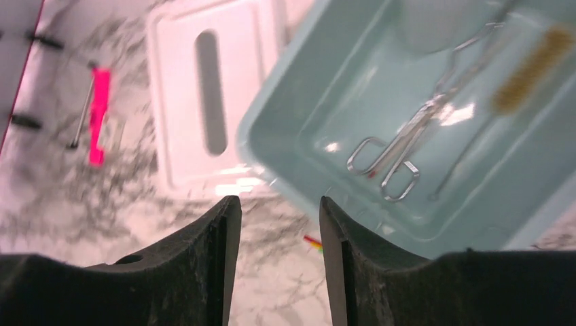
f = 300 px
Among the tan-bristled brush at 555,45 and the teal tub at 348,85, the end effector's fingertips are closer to the teal tub.
